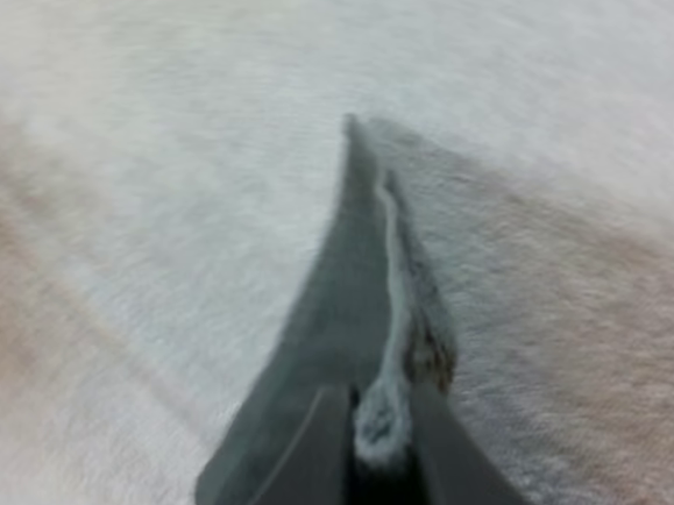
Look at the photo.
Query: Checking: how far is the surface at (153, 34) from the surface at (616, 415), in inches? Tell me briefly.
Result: About 14.4 inches.
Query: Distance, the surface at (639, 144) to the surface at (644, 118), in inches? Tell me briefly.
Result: Best guess: 0.5 inches.
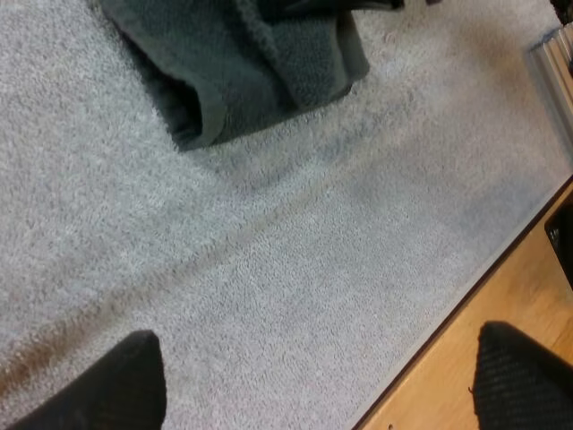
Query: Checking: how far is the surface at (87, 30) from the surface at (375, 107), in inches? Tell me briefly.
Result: About 7.8 inches.
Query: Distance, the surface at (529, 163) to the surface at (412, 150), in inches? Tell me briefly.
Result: Best guess: 5.8 inches.
